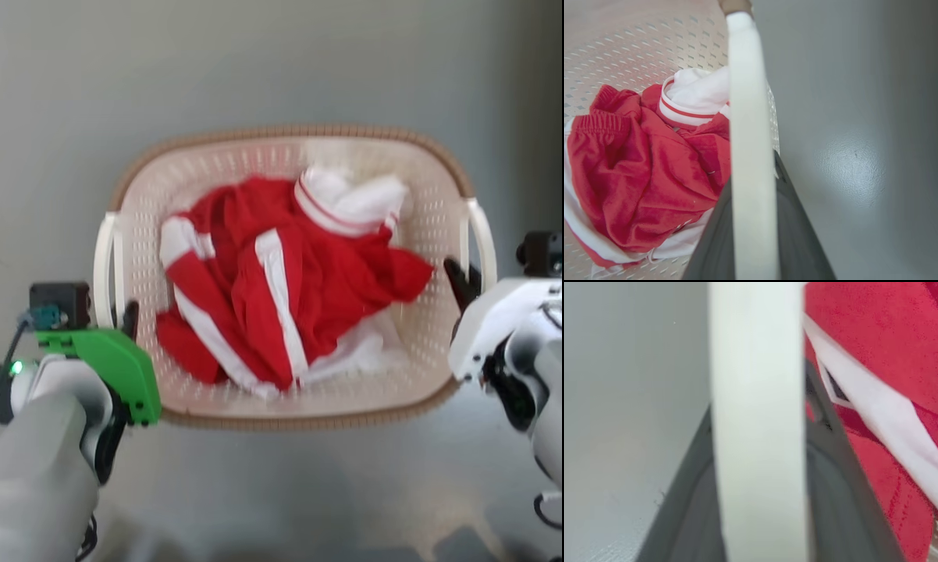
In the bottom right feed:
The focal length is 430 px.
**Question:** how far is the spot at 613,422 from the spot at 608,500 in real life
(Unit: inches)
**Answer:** The straight-line distance between the spot at 608,500 and the spot at 613,422 is 2.1 in.

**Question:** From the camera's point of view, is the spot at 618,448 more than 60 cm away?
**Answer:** No.

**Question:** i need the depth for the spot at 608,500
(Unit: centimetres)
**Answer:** The range from the camera to the spot at 608,500 is 30.2 cm.

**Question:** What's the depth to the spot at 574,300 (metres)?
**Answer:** Looking through the camera, the spot at 574,300 is about 0.280 m away.

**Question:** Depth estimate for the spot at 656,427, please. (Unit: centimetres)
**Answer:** From the viewpoint of this photo, the spot at 656,427 is 29.9 cm away.

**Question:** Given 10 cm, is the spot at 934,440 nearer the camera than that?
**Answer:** No.

